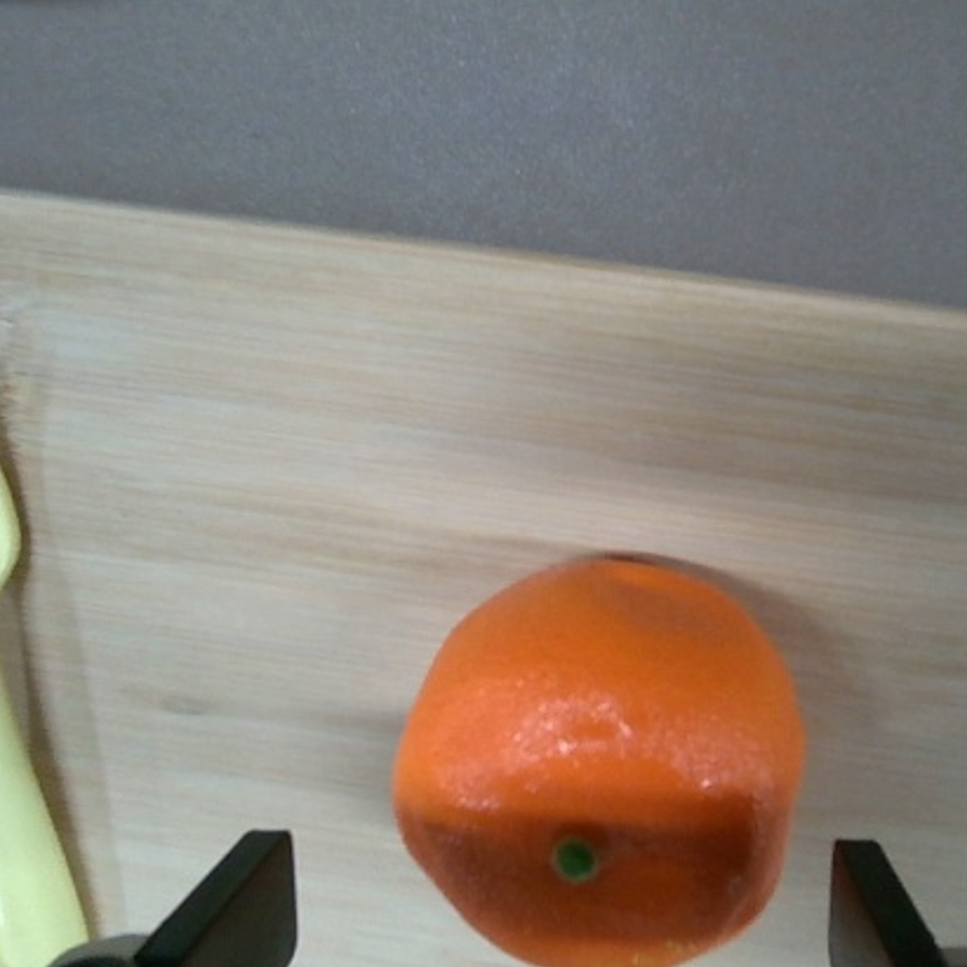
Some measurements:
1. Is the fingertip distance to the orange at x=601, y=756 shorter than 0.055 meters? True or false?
True.
